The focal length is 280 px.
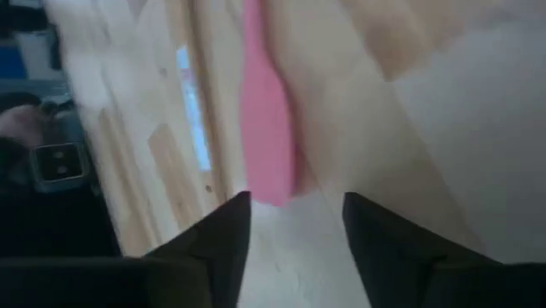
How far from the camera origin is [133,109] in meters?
0.23

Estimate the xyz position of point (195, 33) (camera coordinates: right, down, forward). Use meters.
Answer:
(-0.044, -0.069, 0.161)

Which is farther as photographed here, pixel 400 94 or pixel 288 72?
pixel 288 72

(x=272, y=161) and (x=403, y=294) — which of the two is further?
(x=272, y=161)

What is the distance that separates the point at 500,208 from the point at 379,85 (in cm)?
5.0

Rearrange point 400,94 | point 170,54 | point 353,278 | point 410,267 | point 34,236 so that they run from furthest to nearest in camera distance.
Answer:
point 34,236 > point 170,54 > point 353,278 > point 400,94 > point 410,267

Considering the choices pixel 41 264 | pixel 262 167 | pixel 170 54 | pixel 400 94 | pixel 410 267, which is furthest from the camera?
pixel 170 54

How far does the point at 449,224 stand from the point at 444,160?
0.066 ft

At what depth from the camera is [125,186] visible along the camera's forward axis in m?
0.27

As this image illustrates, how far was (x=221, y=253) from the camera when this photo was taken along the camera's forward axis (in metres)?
0.07

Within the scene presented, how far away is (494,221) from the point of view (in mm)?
79

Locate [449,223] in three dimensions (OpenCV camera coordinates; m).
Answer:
(0.055, 0.021, 0.087)

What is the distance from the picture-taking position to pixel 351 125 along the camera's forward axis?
10.4cm

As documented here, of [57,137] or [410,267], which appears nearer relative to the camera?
[410,267]

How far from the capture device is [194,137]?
17.2 centimetres

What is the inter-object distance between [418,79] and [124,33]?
0.23m

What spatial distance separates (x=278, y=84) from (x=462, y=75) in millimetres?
67

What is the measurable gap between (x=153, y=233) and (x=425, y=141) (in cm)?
22.5

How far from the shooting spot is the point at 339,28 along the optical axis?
0.336 feet

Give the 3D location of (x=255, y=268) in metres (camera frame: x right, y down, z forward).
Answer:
(-0.010, 0.063, 0.153)

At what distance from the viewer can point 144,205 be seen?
0.24m

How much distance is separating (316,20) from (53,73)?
422 millimetres

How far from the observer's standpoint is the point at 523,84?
71 mm
